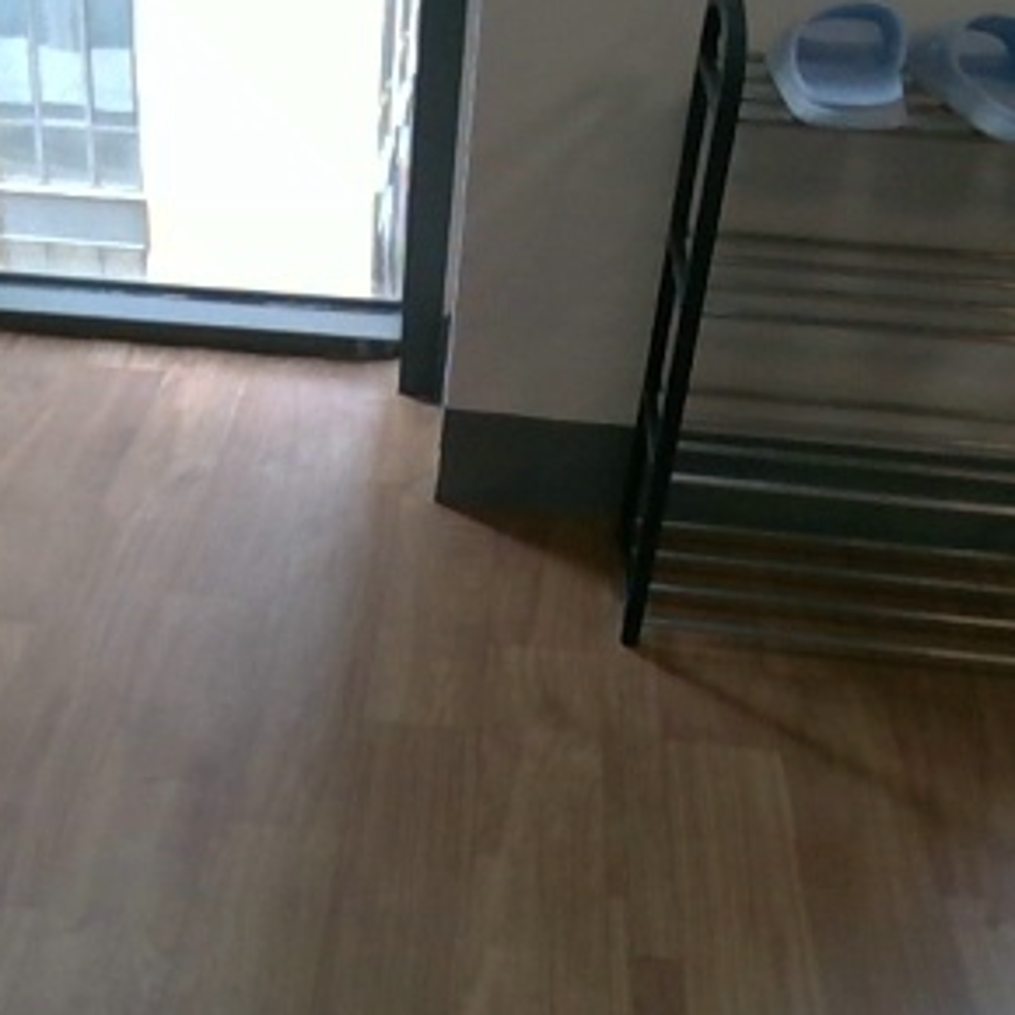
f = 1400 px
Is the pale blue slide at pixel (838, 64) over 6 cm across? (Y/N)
Y

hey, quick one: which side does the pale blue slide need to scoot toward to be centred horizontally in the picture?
left

